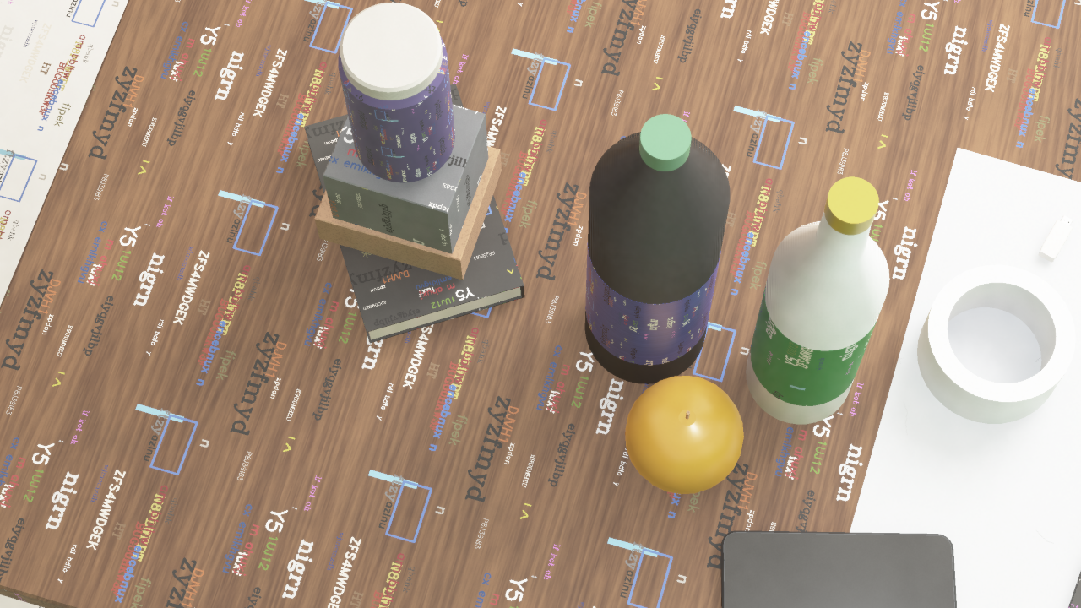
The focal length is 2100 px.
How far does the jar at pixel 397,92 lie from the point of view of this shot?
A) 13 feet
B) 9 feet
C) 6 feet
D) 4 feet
D)
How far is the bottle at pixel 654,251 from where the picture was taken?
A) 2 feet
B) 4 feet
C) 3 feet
B)
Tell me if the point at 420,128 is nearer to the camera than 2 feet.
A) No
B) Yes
A)
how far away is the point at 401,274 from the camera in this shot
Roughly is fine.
5 feet
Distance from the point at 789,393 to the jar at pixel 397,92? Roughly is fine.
1 foot
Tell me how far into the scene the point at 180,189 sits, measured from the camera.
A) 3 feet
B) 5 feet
B)
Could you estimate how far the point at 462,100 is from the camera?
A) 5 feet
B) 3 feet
A)
